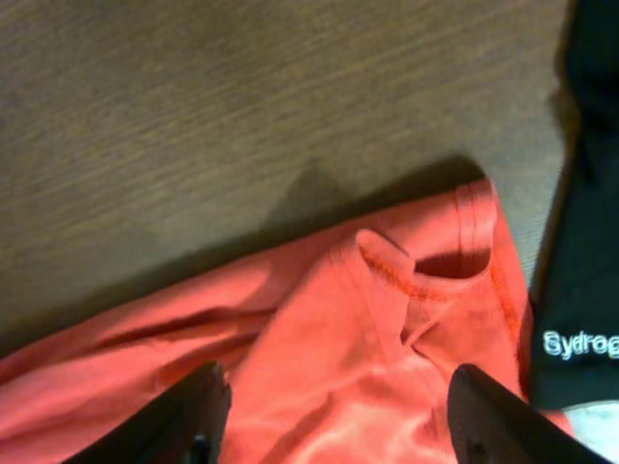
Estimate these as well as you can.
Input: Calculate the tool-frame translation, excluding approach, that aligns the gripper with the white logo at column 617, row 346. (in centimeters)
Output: You'd move 12.6cm right and 5.4cm down.
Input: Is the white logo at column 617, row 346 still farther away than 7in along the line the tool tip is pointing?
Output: no
